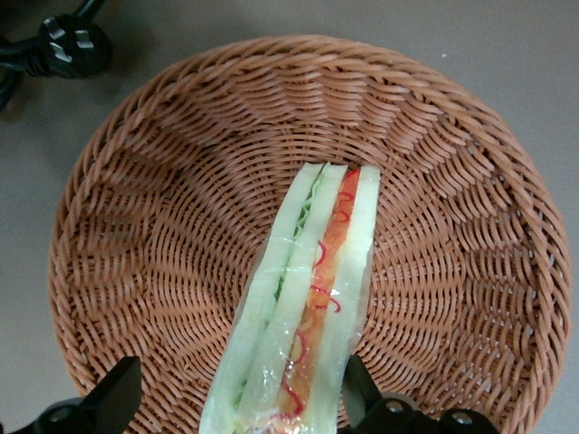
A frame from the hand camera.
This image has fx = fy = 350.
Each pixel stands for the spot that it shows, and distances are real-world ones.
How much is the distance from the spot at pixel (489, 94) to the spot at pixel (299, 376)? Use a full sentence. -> Between the spot at pixel (489, 94) and the spot at pixel (299, 376), the distance is 20.2 cm.
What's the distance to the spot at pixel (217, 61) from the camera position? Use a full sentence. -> The spot at pixel (217, 61) sits 17.9 cm from the camera.
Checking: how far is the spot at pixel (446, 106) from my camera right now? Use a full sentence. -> Looking through the camera, the spot at pixel (446, 106) is about 17.0 cm away.
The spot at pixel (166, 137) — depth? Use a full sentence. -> The spot at pixel (166, 137) appears at a camera distance of 20.8 cm.
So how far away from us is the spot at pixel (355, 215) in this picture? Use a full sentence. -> The image puts the spot at pixel (355, 215) at a depth of 18.0 cm.
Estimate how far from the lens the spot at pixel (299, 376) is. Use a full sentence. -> The distance from the camera to the spot at pixel (299, 376) is 13.8 cm.
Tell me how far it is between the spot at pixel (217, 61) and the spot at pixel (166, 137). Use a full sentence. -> The vector from the spot at pixel (217, 61) to the spot at pixel (166, 137) has a length of 5.6 cm.
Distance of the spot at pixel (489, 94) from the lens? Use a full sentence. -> The spot at pixel (489, 94) sits 21.8 cm from the camera.
